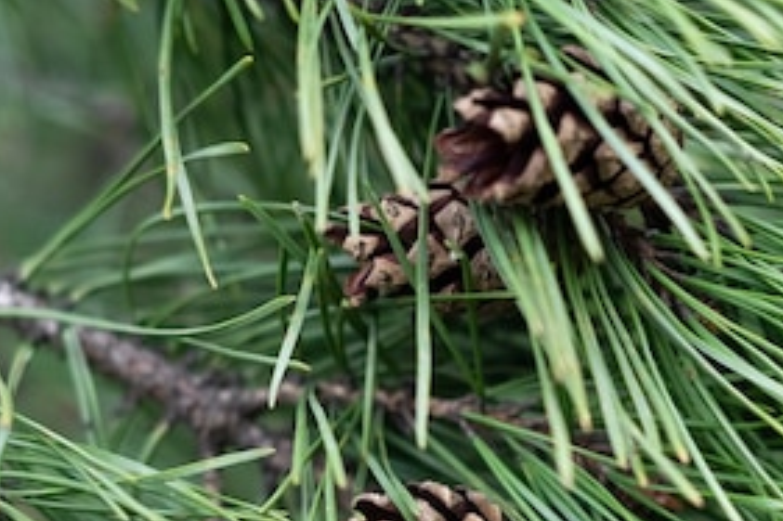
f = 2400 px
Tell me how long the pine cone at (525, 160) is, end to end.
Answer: 4.2 cm
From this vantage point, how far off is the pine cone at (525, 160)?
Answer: 42.7 cm
